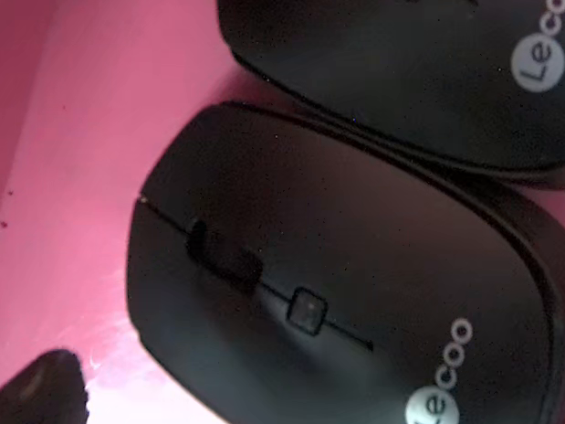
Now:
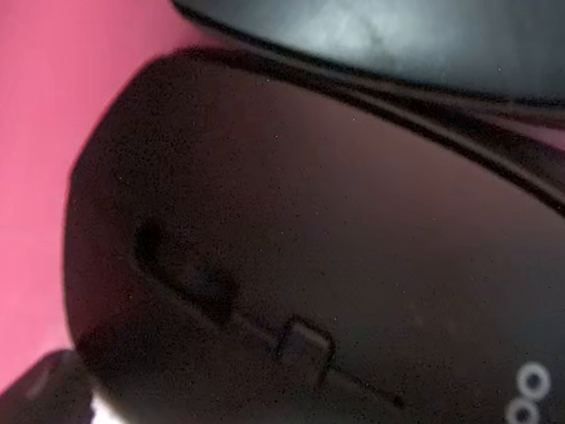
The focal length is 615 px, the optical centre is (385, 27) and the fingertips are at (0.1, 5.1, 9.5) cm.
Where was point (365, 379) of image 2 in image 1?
[348, 330]
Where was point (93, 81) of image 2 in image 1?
[176, 81]
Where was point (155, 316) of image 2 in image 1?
[197, 286]
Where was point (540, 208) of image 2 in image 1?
[481, 223]
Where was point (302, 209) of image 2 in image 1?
[321, 210]
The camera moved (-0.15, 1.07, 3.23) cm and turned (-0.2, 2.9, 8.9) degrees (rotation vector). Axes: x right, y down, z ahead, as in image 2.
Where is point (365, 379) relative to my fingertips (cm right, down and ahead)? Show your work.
Match in image 1: (348, 330)
Lens distortion: small, but non-square pixels can throw off triangulation
Depth by eye ≈ 7.9 cm
Right of the camera ≈ -0.3 cm
Down from the camera ≈ 4.2 cm
From the fingertips = (right, down, depth) − fingertips = (-0.3, 4.2, 7.9) − (0.1, 5.1, 9.5) = (-0.4, -0.9, -1.6) cm
Between the fingers? maybe
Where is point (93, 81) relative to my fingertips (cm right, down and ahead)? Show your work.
Match in image 1: (176, 81)
Lens distortion: small
Without the rotation = (176, 81) rotated by (0.2, -2.9, -8.9) degrees = (152, 115)
Disparity in x = 152 − 93 = 59 px
Pixels from centre = 152 − 385 = -233 px
Depth = (focal length × move right − pixels from centre × move ahead) ÷ disparity = (615 × (-0.15) − (-233) × 3.23) ÷ 59 = (-92.25 − (-752.59)) ÷ 59 = 660.34 ÷ 59 = 11.2 cm
Right of the camera = (x − centre x) × depth ÷ focal length = (93 − 385) × 11.2 ÷ 615 = -5.3 cm
Down from the camera = (y − centre y) × depth ÷ focal length = (81 − 27) × 11.2 ÷ 615 = 1.0 cm
From the fingertips = (right, down, depth) − fingertips = (-5.3, 1.0, 11.2) − (0.1, 5.1, 9.5) = (-5.4, -4.1, 1.7) cm
Between the fingers? no
